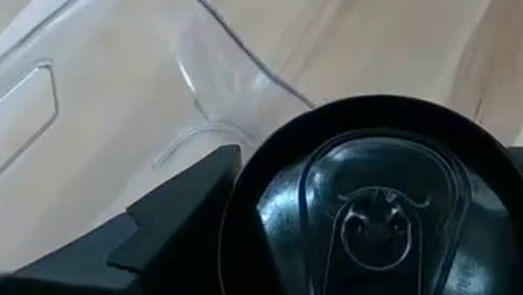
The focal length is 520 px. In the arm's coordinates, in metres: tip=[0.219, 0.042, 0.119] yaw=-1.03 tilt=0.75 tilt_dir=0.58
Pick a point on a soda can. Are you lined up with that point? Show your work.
Soda can: pixel (379, 230)
Going straight down, the gripper lands at: (382, 172)
Gap right in the picture ≈ -0.002 m
Gap up in the picture ≈ -0.015 m
Picture right, in the arm's axes = (cos(yaw), sin(yaw)) = (cos(-1.03), sin(-1.03)) = (0.515, -0.857)
Picture up, in the arm's axes = (-sin(yaw), cos(yaw)) = (0.857, 0.515)
Move = gap right × picture right + gap up × picture up = -0.002 × (0.515, -0.857) + (-0.015) × (0.857, 0.515) = (-0.014, -0.006) m
Goal = tip + move = (0.219, 0.042) + (-0.014, -0.006) = (0.205, 0.036) m
Distance to move = √((-0.014)² + (-0.006)²) = 0.015 m
Lined up (within 0.02 m)? 0.015 < 0.02, so yes
